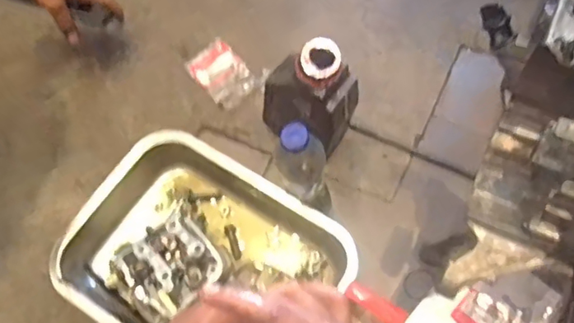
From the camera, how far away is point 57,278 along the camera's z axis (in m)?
0.698

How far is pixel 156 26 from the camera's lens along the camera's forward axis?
37.31 inches

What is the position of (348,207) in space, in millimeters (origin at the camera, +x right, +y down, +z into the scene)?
(91, 67, 787)

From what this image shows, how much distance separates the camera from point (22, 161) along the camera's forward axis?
859 millimetres

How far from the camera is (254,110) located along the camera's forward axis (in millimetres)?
865

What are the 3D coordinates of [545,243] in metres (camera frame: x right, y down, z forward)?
(0.242, 0.076, 0.492)

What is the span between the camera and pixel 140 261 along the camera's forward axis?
686 mm

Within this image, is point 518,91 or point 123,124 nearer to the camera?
point 518,91

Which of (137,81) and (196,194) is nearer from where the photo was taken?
(196,194)

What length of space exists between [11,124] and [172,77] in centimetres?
26.9

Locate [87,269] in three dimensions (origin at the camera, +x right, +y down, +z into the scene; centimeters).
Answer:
(-27.2, 14.9, 76.0)

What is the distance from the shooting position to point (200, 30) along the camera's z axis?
93.7 cm

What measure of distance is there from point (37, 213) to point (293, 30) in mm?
493

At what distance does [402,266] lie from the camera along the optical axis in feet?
2.438

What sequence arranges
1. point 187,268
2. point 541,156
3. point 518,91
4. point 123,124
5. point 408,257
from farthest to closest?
point 123,124 → point 408,257 → point 187,268 → point 518,91 → point 541,156

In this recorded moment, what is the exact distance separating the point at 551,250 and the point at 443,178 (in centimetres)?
30.6

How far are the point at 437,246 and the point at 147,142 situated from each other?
42.4 cm

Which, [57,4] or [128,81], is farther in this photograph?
[128,81]

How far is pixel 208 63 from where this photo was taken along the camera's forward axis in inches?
35.60

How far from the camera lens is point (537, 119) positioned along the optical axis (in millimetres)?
561

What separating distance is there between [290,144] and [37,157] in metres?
0.461

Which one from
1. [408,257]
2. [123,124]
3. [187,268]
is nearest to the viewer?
[187,268]

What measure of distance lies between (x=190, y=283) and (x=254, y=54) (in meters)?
0.408
